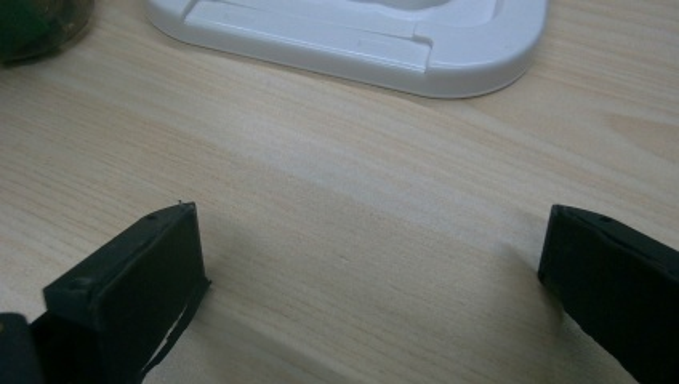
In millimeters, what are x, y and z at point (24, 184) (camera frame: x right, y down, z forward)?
(-101, -2, 111)

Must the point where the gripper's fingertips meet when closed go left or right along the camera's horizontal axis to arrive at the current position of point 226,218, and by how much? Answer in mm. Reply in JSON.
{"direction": "left", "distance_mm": 43}

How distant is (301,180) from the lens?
11.1cm

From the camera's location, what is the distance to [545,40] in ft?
0.46

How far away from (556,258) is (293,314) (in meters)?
0.07

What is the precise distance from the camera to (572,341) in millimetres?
88

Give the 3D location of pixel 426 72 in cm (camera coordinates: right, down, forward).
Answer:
(3.0, -4.0, 11.8)

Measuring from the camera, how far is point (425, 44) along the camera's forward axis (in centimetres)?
12.3

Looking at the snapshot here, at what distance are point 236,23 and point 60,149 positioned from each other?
0.07 meters

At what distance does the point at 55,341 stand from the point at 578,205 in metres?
0.13

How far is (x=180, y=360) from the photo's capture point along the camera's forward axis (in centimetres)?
8.7

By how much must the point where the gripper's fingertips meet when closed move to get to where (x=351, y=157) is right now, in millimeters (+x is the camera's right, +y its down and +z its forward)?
(-5, -18, 2)

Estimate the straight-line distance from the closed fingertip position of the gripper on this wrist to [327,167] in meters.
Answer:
0.02

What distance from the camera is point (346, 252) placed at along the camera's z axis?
0.328ft

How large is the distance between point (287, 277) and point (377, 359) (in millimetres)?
32

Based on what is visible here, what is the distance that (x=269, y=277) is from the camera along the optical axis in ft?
0.32

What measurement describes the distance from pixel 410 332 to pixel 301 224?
0.04 metres

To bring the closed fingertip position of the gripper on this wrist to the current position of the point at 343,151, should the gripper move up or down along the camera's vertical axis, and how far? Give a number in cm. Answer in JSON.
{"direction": "up", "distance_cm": 2.0}

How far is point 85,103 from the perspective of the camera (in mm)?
126

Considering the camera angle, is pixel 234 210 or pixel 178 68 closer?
pixel 234 210

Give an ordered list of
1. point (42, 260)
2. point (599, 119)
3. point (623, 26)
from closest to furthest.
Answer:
point (42, 260) → point (599, 119) → point (623, 26)

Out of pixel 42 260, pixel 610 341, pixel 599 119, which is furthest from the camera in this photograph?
pixel 599 119

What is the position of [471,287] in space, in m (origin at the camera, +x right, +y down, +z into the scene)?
(0.036, 0.026, 0.095)

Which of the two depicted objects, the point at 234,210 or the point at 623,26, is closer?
the point at 234,210

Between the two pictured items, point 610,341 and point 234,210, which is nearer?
point 610,341

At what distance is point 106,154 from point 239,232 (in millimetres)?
56

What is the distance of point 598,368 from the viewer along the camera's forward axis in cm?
8.6
